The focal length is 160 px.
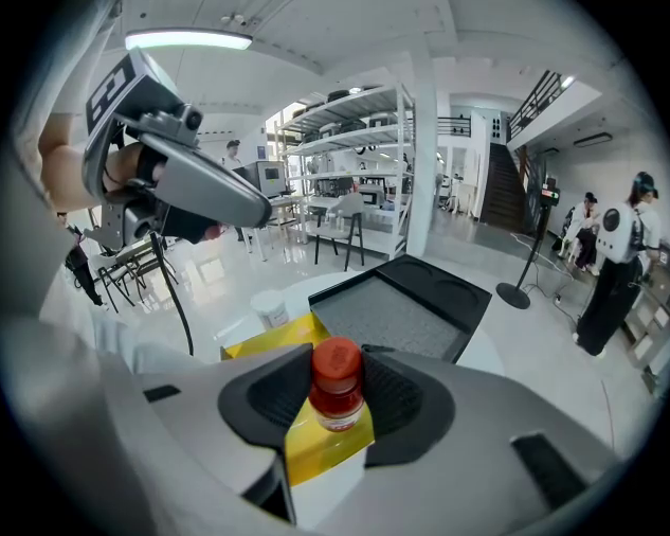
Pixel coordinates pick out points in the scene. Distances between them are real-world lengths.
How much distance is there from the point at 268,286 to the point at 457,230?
271.9 cm

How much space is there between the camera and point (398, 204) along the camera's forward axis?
143.9cm

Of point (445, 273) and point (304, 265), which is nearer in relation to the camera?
point (445, 273)

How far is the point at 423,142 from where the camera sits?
4.399ft

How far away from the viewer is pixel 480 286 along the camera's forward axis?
1.340 m

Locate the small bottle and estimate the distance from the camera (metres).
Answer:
[338, 383], 0.083 metres

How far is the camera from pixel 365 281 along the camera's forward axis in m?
0.307

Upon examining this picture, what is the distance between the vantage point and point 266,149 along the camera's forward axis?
477.7 centimetres

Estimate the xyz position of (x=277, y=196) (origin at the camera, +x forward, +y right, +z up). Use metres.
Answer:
(2.027, -0.791, 0.985)

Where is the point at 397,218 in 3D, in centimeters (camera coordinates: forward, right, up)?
(150.1, 62.6, 49.4)

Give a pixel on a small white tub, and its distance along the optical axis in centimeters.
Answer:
(274, 307), 24.1 centimeters

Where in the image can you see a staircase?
(505,190)

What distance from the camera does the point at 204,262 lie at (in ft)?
7.527

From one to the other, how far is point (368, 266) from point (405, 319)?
161.5 cm

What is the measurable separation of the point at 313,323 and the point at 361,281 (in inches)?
4.67

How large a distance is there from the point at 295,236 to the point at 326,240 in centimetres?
66.1

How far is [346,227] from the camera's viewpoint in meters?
1.641

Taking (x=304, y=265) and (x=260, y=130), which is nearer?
(x=304, y=265)

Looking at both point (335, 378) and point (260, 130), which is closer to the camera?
point (335, 378)

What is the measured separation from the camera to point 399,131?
43.17 inches
